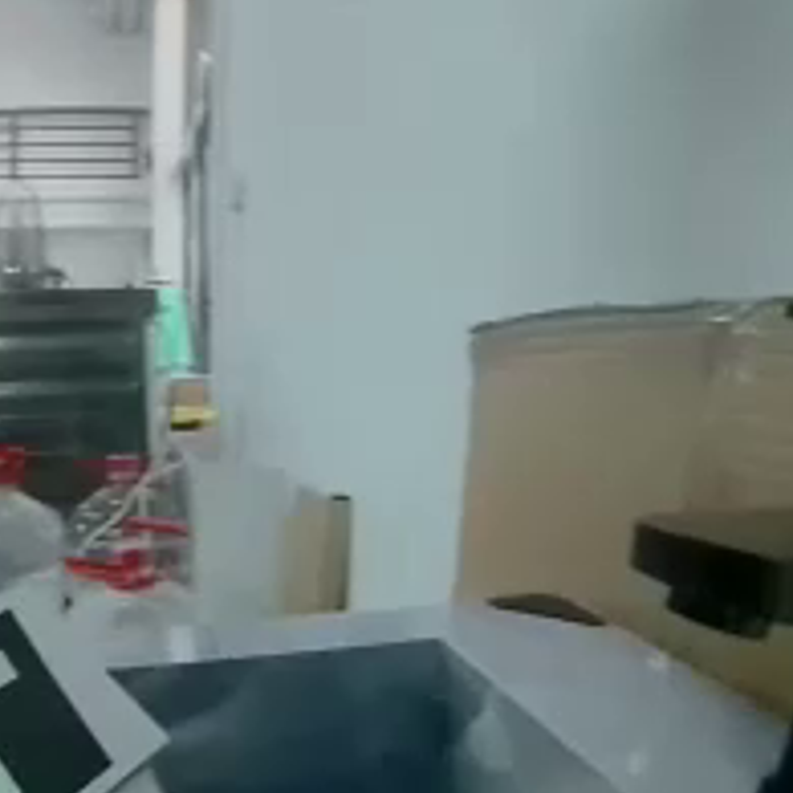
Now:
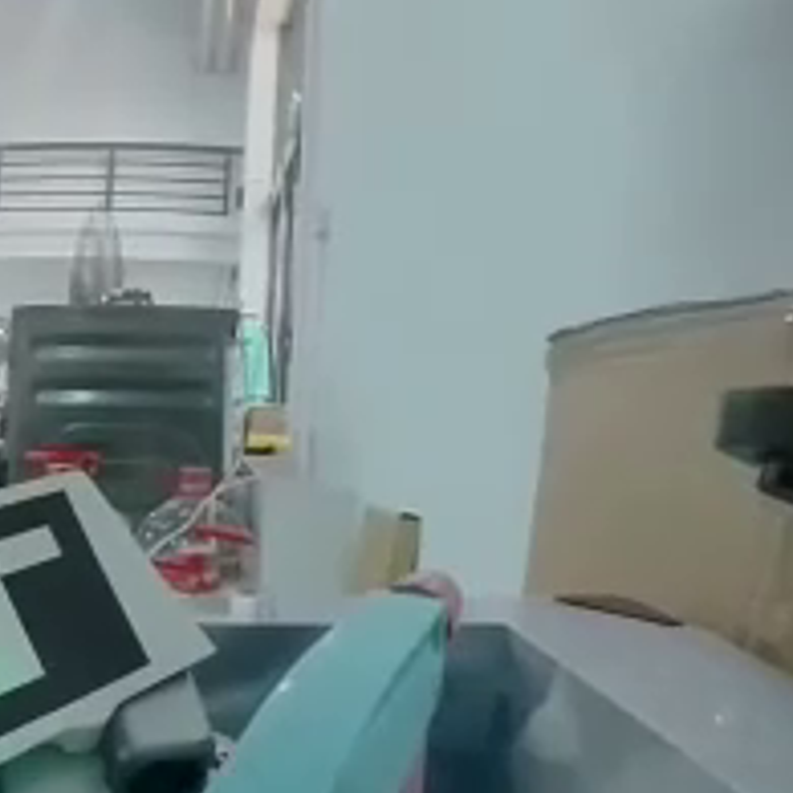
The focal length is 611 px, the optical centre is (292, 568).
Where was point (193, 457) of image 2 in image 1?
[118, 443]
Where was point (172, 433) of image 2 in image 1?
[96, 419]
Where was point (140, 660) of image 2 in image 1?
[103, 763]
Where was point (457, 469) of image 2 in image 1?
[384, 452]
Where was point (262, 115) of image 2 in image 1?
[170, 76]
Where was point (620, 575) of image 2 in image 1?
[546, 568]
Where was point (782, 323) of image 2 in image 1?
[702, 331]
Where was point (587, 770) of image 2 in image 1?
[522, 780]
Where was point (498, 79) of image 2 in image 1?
[415, 58]
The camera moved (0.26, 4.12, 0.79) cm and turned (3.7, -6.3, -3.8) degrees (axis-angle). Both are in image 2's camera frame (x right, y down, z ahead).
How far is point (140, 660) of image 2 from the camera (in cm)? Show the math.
Match in image 1: (103, 763)
Lens distortion: too large to triangulate
Depth: about 16.1 cm
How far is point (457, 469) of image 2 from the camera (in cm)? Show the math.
Match in image 1: (384, 452)
Lens distortion: small
Without the rotation = (384, 452) rotated by (-3.7, 6.3, 3.8) degrees = (459, 499)
Shift in y = 499 - 469 = 30 px
Pixels from centre = 499 - 568 = -69 px
Depth = (focal length * move down - pixels from centre * move ahead) / shift = (611 * 4.12 - (-69) * 0.79) / 30 = (2517.32 - (-54.51)) / 30 = 2571.83 / 30 = 85.7 cm
